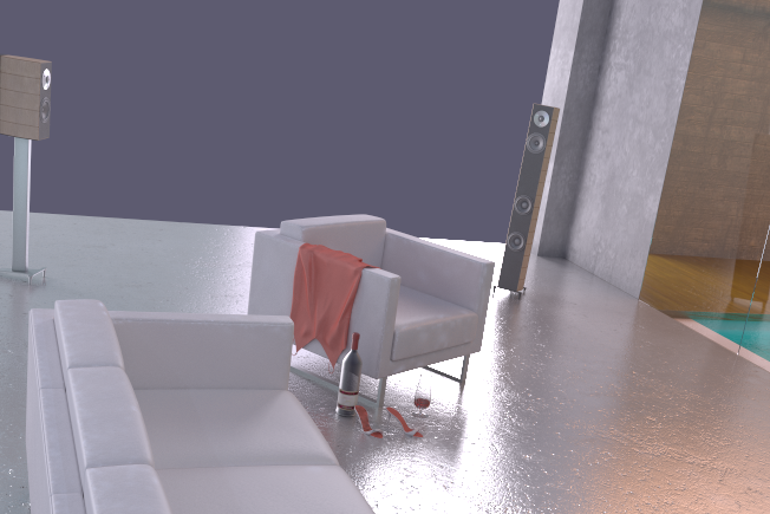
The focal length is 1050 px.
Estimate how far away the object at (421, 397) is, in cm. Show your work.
Edge pixels: (421, 375), (421, 415)
Real size ≈ 21.3 cm
Apparent size = 415 - 375 = 40 px
Depth = focal length · real size / apparent size = 1050 · 21.3 / 40 = 559.1 cm
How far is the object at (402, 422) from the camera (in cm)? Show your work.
Edge pixels: (386, 406), (418, 437)
Real size ≈ 22.5 cm
Apparent size = √((418 - 386)² + (437 - 406)²) = 45 px
Depth = focal length · real size / apparent size = 1050 · 22.5 / 45 = 525.0 cm
